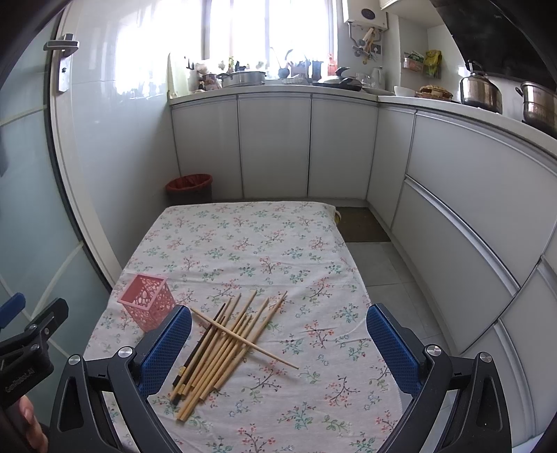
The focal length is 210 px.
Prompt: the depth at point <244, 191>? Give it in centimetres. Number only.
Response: 128.0

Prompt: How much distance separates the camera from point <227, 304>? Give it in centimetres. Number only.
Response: 41.2

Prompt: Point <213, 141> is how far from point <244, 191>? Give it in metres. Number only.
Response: 0.363

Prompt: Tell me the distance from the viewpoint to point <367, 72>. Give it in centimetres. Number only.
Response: 116.9

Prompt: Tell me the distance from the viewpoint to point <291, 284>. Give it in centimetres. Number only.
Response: 45.9

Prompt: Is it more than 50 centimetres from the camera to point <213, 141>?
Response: Yes.

